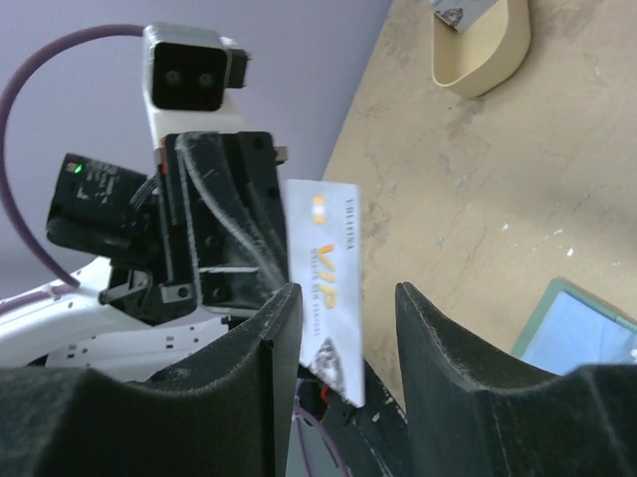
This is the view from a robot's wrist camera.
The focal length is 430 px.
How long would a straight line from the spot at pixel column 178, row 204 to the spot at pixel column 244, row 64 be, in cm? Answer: 9.3
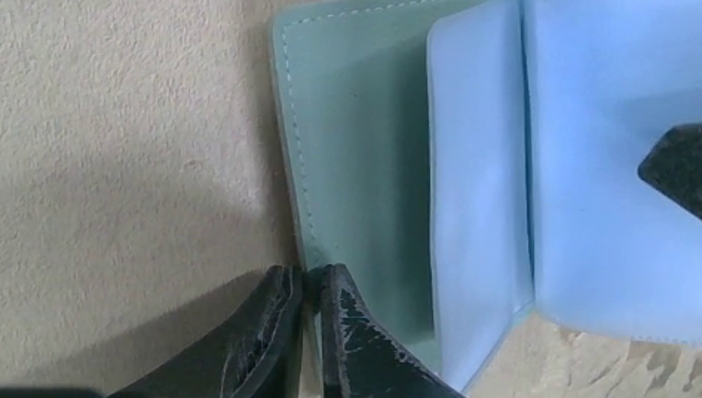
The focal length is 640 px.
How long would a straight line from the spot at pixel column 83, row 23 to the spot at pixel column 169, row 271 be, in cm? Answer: 5.5
